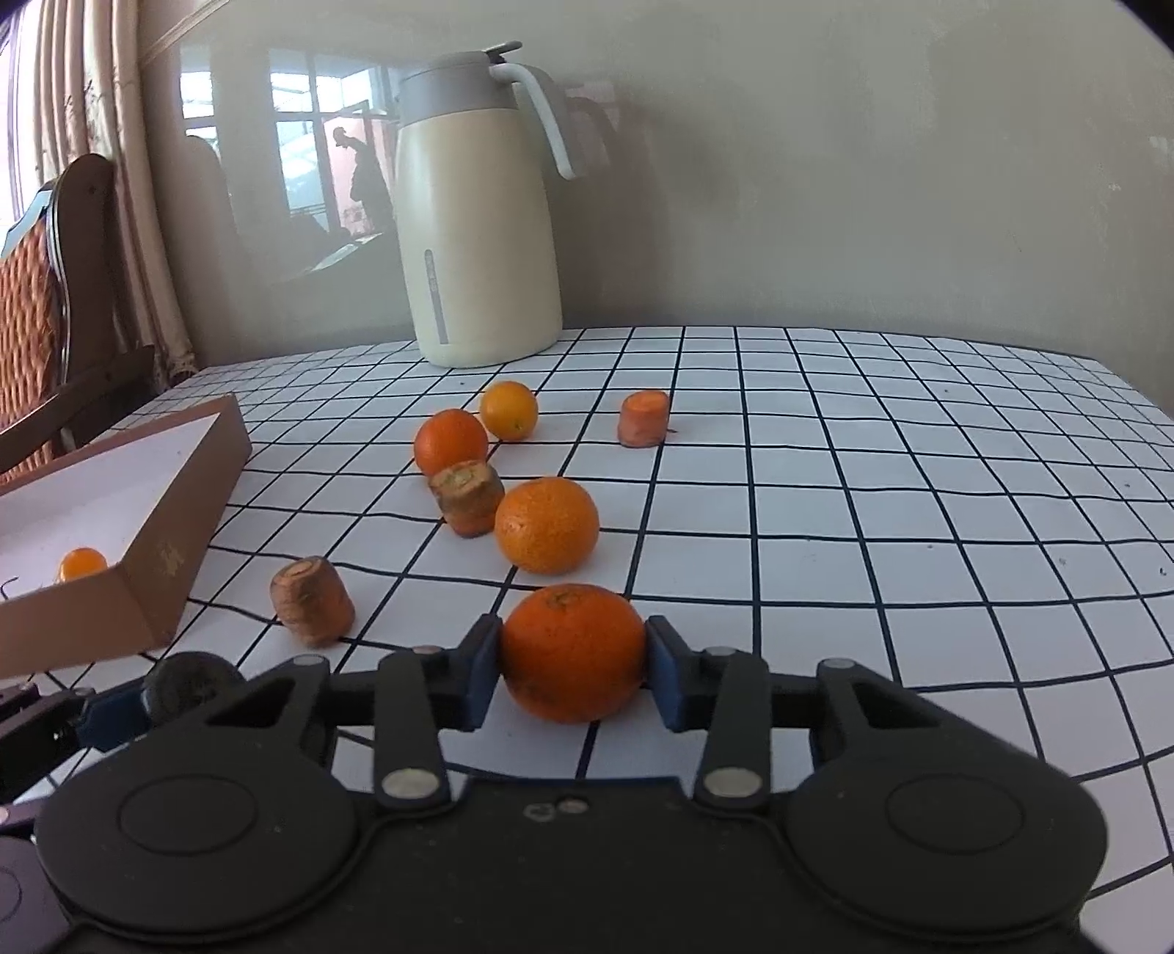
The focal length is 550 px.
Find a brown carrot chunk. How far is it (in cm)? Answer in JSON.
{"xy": [646, 409], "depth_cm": 28.4}
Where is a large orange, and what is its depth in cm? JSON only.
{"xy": [572, 641], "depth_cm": 12.2}
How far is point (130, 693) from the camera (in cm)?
12.6
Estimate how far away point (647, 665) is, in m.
0.13
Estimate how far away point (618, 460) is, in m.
0.29
